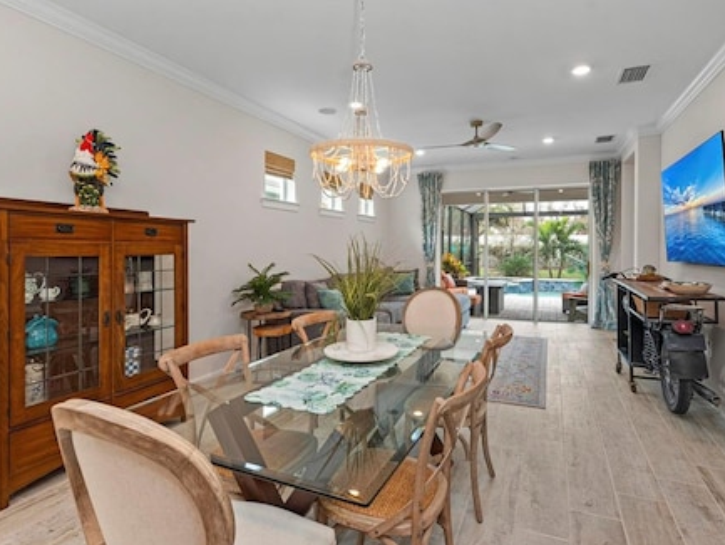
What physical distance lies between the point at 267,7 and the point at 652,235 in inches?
193

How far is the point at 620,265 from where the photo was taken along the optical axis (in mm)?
6567

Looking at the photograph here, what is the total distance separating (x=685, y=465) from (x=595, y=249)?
15.7ft

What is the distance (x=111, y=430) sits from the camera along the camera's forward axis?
2.70 feet

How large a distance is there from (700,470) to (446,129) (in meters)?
4.07

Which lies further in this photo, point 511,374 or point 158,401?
point 511,374

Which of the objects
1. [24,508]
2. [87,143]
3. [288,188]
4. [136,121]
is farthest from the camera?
[288,188]

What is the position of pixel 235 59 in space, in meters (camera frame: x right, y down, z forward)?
(-0.98, -1.66, 3.37)

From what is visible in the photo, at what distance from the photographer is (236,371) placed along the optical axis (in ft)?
7.39

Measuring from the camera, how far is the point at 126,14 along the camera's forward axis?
2755mm

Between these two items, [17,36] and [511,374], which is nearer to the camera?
[17,36]

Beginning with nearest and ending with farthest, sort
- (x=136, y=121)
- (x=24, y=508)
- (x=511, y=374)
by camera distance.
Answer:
(x=24, y=508)
(x=136, y=121)
(x=511, y=374)

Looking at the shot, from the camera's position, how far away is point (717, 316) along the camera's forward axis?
3.15 metres

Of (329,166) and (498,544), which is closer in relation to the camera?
(498,544)

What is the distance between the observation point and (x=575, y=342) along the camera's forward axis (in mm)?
5686

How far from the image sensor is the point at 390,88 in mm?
3894

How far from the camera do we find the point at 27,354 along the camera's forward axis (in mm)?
2343

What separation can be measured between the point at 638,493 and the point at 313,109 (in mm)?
4136

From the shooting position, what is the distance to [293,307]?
4.85m

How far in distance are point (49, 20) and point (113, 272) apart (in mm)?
1601

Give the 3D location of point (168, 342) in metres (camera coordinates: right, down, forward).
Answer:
(-1.38, 0.49, 3.24)

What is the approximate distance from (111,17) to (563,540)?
384 cm

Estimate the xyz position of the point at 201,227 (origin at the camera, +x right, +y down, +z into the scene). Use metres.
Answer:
(-1.41, -0.41, 3.94)
